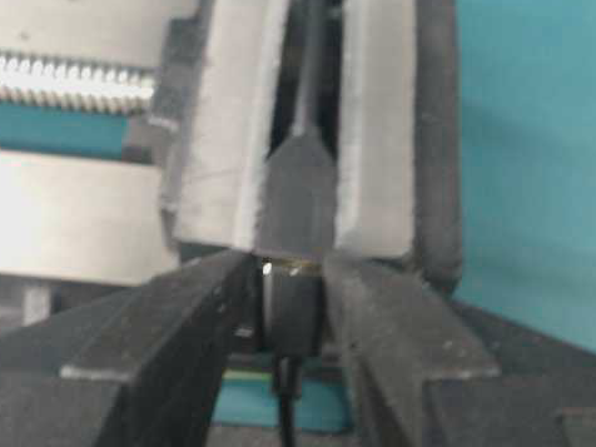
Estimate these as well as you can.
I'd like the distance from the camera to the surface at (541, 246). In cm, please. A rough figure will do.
26
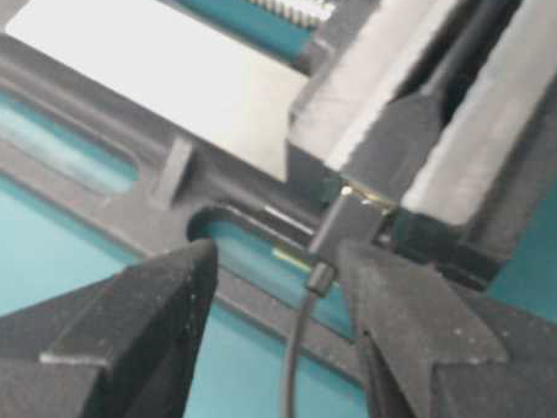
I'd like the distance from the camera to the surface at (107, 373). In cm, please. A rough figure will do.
9
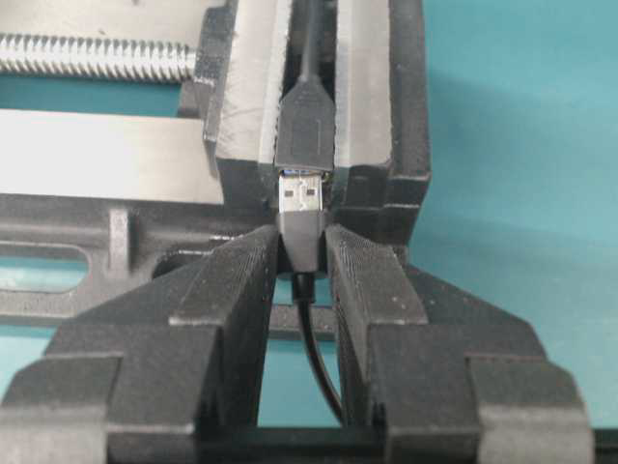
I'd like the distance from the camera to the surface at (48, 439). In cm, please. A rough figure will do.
7
